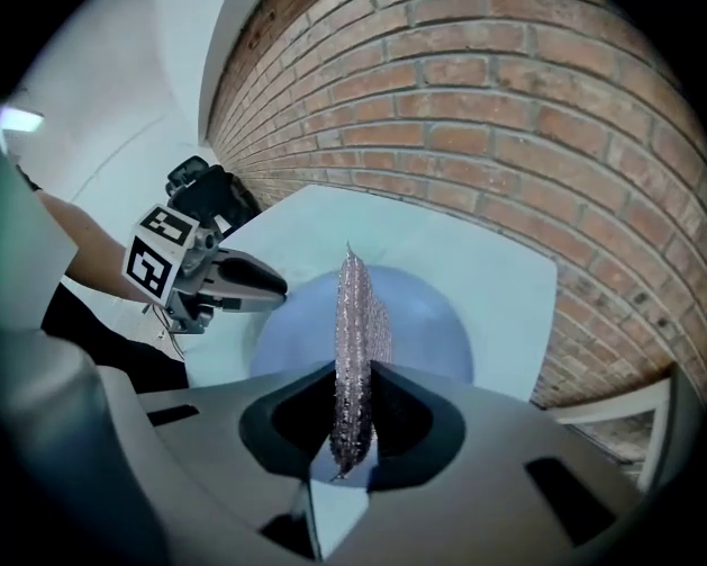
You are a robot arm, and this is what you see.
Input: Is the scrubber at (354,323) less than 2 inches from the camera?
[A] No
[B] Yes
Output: [A] No
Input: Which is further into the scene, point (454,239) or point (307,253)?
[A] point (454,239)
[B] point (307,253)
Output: [B] point (307,253)
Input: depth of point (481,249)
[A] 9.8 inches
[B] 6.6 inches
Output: [A] 9.8 inches
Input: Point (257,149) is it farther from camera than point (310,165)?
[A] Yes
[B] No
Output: [A] Yes
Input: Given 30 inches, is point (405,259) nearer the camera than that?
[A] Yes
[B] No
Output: [A] Yes
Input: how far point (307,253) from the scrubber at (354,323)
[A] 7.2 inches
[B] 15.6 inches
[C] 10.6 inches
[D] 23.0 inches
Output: [C] 10.6 inches
